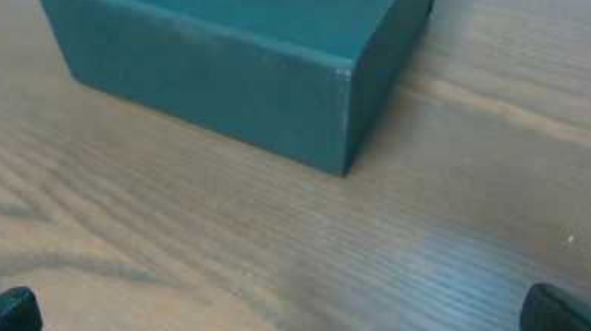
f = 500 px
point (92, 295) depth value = 0.238 m
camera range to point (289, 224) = 0.262 m
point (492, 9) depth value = 0.385 m
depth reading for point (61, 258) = 0.250 m
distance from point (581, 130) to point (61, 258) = 0.303 m
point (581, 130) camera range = 0.303 m
